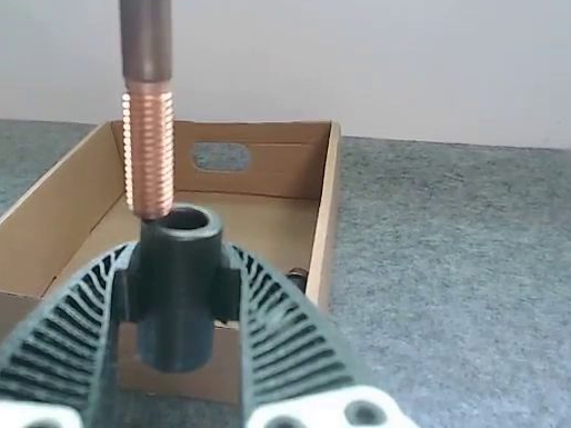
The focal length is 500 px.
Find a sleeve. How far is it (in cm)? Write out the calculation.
Position in the image: (177, 300)
Opposite edges: (171, 372), (195, 207)
Size in pixels = sqrt((195 - 171)**2 + (372 - 207)**2) = 167 px
Physical size ~ 4.0 cm
Depth = focal length * physical size / size in pixels = 500 * 4.0 / 167 = 12.0 cm
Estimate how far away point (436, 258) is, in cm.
32.3
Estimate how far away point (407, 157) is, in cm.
43.3
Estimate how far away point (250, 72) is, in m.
0.470
